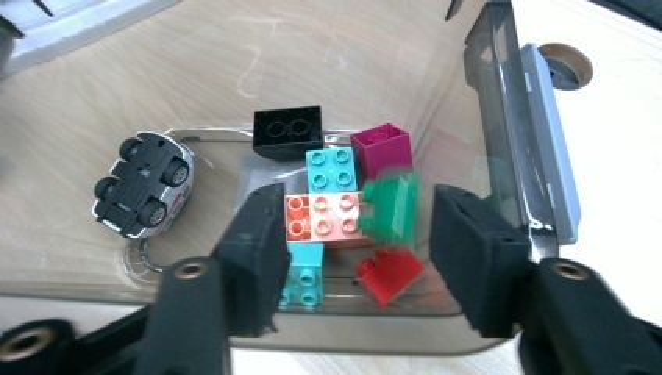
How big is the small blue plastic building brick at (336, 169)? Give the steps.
True span ≈ 3.1 cm
Endpoints: (308, 172), (355, 168)
Span in the image = sqrt((355 - 308)^2 + (172 - 168)^2) = 47 px
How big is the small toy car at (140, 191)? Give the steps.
True span ≈ 6.3 cm
Endpoints: (117, 229), (173, 141)
Span in the image = sqrt((173 - 117)^2 + (229 - 141)^2) = 104 px
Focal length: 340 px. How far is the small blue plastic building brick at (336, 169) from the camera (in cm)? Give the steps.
Depth = focal length * true span / span in the image = 340 * 3.1 / 47 = 22.4 cm
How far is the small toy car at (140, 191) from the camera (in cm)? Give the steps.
Depth = focal length * true span / span in the image = 340 * 6.3 / 104 = 20.6 cm
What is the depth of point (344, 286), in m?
0.219
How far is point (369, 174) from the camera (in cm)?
22.3
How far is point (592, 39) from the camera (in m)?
0.291
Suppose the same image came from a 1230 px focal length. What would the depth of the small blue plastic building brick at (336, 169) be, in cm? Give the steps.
Depth = focal length * true span / span in the image = 1230 * 3.1 / 47 = 81.1 cm
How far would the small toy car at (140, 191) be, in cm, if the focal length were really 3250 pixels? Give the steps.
Depth = focal length * true span / span in the image = 3250 * 6.3 / 104 = 196.9 cm
